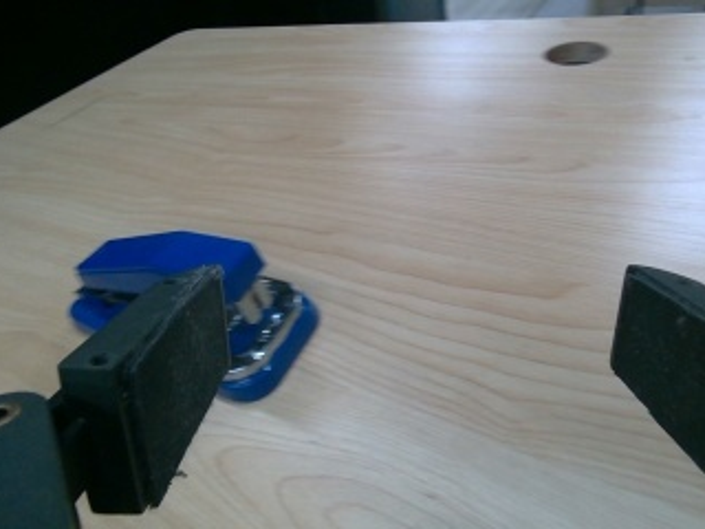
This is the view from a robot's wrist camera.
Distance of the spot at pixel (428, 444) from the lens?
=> about 0.171 metres
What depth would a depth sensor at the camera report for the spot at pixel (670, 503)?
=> about 0.138 metres
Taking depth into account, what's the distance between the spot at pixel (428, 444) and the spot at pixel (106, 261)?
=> about 0.173 metres
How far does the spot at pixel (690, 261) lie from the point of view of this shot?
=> about 0.202 metres
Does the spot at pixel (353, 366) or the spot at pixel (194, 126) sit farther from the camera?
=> the spot at pixel (194, 126)
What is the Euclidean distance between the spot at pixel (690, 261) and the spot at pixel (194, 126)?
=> about 0.389 metres
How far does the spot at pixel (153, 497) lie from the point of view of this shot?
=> about 0.070 metres
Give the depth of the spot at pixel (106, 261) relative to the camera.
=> about 0.238 metres
